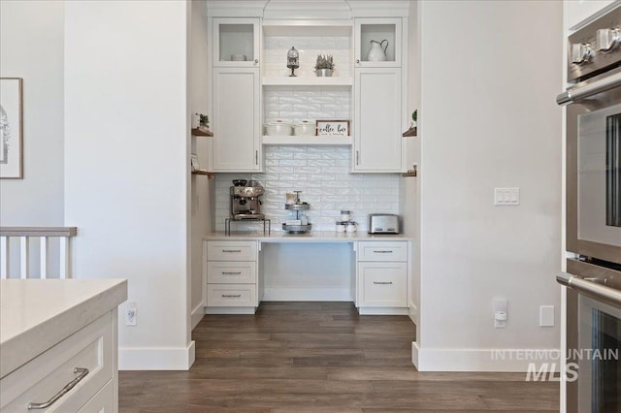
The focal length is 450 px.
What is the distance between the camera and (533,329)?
2.98 meters

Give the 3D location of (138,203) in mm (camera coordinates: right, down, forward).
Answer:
(-1149, -23, 2975)

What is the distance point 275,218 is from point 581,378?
3.77m

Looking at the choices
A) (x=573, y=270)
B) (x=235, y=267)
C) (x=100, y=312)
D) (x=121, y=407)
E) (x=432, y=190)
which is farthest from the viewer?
(x=235, y=267)

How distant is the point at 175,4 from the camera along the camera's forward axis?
2.96 metres

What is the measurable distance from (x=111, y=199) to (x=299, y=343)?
5.77ft

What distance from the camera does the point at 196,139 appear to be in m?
4.04

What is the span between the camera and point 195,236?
13.3 ft

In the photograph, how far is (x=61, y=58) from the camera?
3.70m

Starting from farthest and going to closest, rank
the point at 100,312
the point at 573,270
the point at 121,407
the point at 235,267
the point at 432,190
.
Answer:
the point at 235,267 > the point at 432,190 > the point at 121,407 > the point at 573,270 > the point at 100,312

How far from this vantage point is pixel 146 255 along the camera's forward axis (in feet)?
9.79

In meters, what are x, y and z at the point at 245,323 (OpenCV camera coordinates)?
(-0.59, 1.07, 4.07)

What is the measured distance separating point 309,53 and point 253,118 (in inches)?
41.1

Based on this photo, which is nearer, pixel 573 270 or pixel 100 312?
pixel 100 312

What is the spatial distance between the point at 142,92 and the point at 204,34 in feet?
5.43

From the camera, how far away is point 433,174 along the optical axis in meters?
2.96

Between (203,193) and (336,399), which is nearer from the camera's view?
(336,399)

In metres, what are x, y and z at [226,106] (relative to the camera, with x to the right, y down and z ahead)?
(-0.85, -1.01, 4.50)

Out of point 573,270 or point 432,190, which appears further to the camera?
point 432,190

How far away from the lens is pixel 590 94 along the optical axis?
1309mm

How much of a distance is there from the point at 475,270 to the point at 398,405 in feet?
3.41

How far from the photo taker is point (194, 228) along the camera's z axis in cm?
399

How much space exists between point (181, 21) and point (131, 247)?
154 centimetres
